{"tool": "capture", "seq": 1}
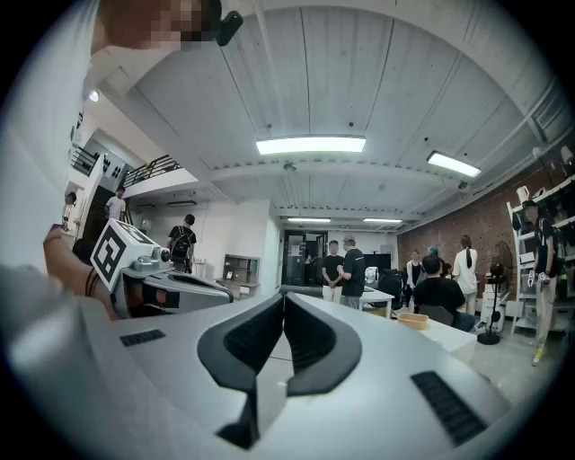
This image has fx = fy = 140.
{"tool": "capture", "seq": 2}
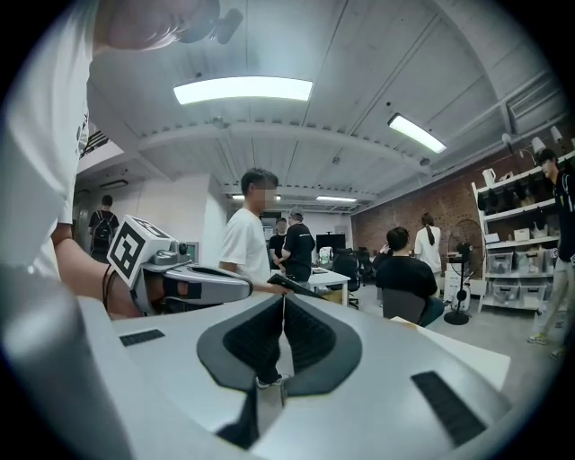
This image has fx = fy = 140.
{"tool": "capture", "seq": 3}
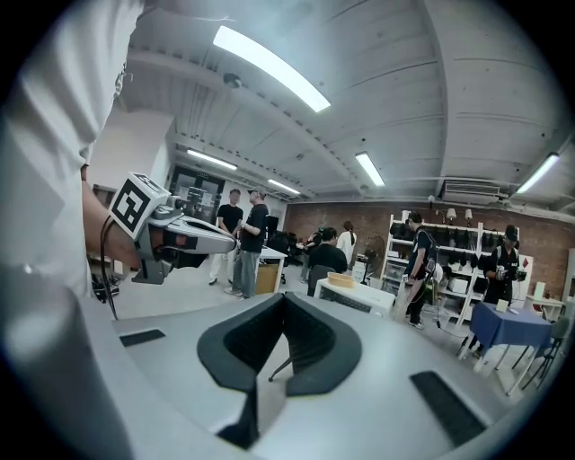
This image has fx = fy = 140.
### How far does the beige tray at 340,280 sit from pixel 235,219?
2.05m

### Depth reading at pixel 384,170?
2.57m

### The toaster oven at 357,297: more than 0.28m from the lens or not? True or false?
true

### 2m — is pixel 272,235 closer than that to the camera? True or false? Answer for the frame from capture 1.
false

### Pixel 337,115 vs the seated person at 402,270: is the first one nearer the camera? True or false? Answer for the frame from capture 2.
false

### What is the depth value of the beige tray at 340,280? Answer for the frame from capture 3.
0.75m

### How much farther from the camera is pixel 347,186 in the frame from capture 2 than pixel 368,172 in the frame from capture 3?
1.49m

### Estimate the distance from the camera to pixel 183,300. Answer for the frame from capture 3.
1.50m

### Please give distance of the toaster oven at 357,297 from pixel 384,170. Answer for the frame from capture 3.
3.23m

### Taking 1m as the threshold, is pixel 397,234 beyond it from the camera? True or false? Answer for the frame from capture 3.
true

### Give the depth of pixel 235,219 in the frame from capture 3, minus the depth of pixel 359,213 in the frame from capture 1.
-1.61m

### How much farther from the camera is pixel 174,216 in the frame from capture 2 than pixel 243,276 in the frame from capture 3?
0.68m

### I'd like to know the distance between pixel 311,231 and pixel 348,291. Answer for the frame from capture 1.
3.71m

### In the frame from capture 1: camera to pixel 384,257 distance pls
4.57m

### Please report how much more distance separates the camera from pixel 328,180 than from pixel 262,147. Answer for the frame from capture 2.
1.24m

